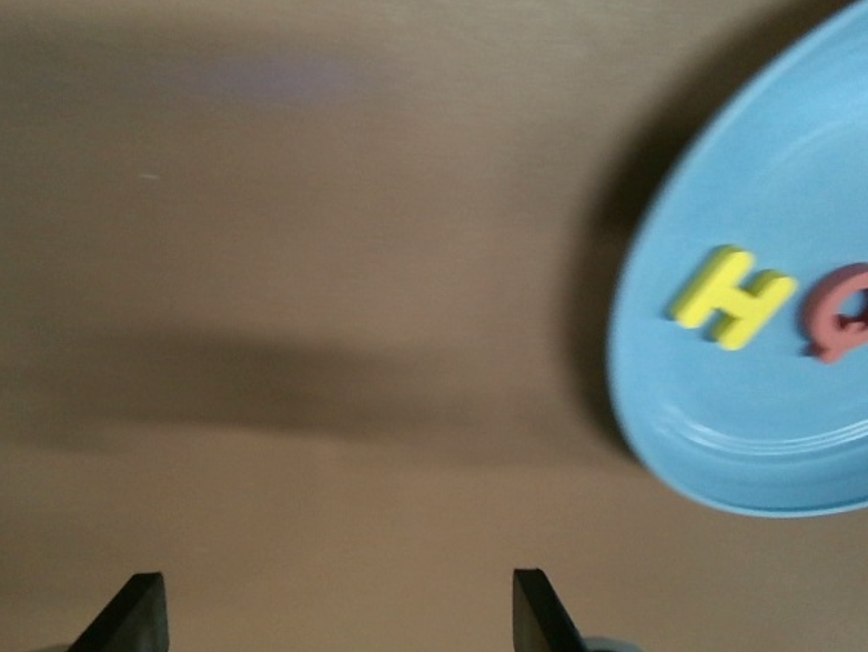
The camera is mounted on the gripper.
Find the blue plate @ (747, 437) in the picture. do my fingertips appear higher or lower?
lower
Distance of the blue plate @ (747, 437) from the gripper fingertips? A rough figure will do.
approximately 182 millimeters
